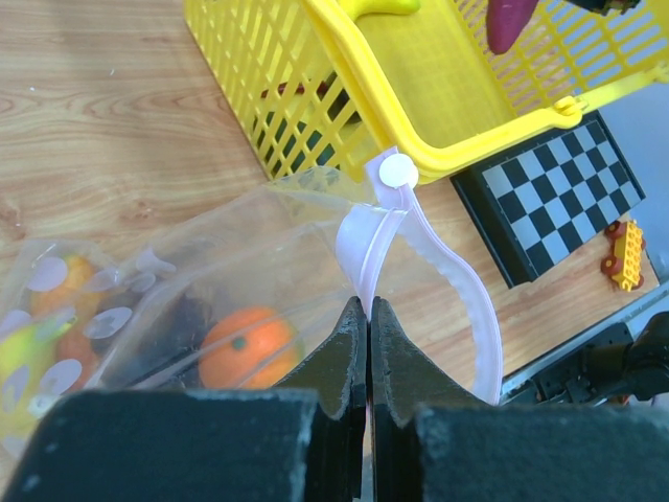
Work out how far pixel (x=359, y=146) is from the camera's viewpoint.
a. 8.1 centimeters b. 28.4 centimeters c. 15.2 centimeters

b

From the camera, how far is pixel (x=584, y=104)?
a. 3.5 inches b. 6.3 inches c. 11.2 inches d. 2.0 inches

c

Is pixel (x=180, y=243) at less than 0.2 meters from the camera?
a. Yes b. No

b

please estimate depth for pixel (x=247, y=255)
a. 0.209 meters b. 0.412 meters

b

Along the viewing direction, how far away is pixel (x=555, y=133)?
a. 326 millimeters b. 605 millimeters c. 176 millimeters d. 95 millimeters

b

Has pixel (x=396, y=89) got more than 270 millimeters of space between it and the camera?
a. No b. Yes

b

